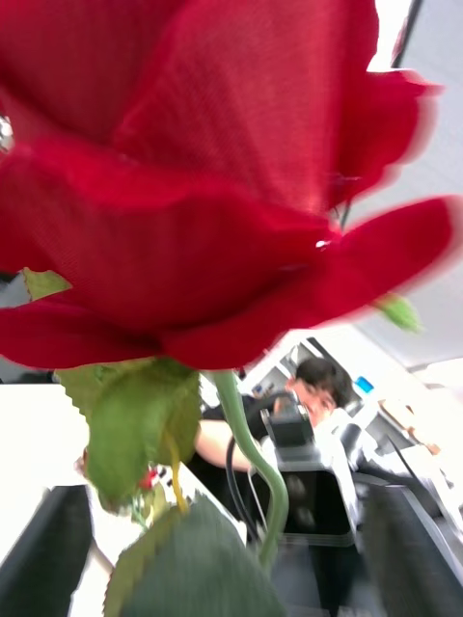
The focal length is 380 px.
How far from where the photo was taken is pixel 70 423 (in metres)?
0.841

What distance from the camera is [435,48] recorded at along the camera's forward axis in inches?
72.95

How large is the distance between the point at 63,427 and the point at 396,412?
5.503 m

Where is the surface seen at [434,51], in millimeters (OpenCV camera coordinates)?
(1024, -1289, 1869)

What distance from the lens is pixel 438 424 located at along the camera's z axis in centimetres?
523.5

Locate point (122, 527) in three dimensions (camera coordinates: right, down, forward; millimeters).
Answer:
(-190, 392, 670)

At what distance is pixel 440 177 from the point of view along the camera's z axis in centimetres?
247.0

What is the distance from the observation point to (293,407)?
7.16 inches

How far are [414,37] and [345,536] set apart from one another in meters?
2.409

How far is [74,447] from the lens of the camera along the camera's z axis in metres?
0.718

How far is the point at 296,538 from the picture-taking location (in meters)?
0.182

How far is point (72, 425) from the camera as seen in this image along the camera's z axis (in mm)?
837

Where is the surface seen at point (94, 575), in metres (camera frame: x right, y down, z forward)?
(-0.194, 0.383, 0.537)

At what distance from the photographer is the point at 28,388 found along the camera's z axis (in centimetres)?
81.7
